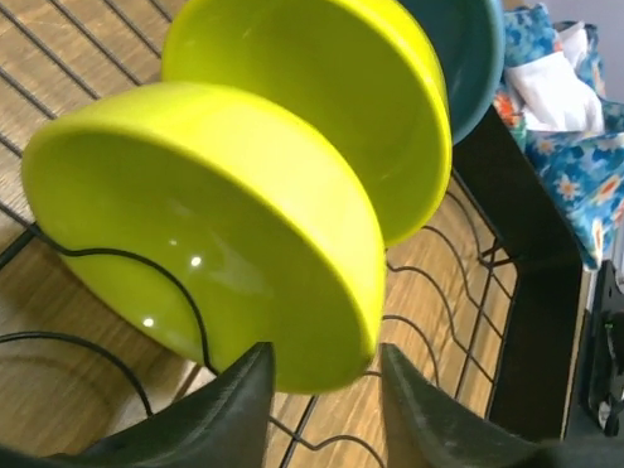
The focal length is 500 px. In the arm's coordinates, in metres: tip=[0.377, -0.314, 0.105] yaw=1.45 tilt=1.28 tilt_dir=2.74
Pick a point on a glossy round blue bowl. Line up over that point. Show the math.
Glossy round blue bowl: pixel (459, 15)
Spot straight below the gripper: (325, 354)
Offset right in the picture ≈ 0.050 m
Offset up in the picture ≈ 0.144 m
Picture right, in the arm's axes = (cos(yaw), sin(yaw)) = (cos(1.45), sin(1.45)) = (0.121, 0.993)
Picture up, in the arm's axes = (-sin(yaw), cos(yaw)) = (-0.993, 0.121)
Move = offset right · picture right + offset up · picture up = 0.050 · (0.121, 0.993) + 0.144 · (-0.993, 0.121) = (-0.137, 0.067) m
Target = tip + move = (0.377, -0.314) + (-0.137, 0.067) = (0.240, -0.247) m
Length of the move = √((-0.137)² + 0.067²) = 0.153 m
Lined up already (within 0.02 m)? 0.153 ≥ 0.02, so no
